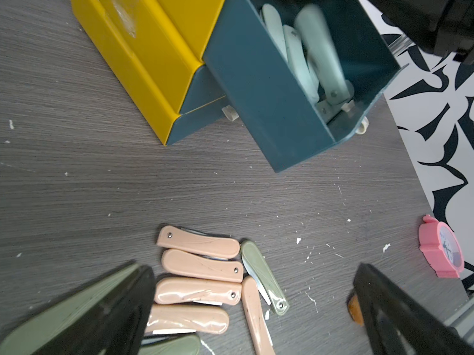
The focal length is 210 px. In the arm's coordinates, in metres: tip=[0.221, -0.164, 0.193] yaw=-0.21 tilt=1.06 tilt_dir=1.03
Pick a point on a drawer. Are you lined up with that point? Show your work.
Drawer: pixel (291, 133)
Where the gripper would land if lowered straight down: (170, 280)
Error right in the image ≈ 0.025 m
Error up in the image ≈ 0.077 m
Image right, in the arm's axes = (cos(yaw), sin(yaw)) = (cos(-0.21), sin(-0.21)) = (0.978, -0.208)
Image up, in the arm's axes = (-sin(yaw), cos(yaw)) = (0.208, 0.978)
Move = error right · image right + error up · image up = 0.025 · (0.978, -0.208) + 0.077 · (0.208, 0.978) = (0.040, 0.070) m
Goal = tip + move = (0.221, -0.164) + (0.040, 0.070) = (0.261, -0.094) m
Length of the move = √(0.040² + 0.070²) = 0.081 m
Lined up (within 0.02 m)? 0.081 ≥ 0.02, so no
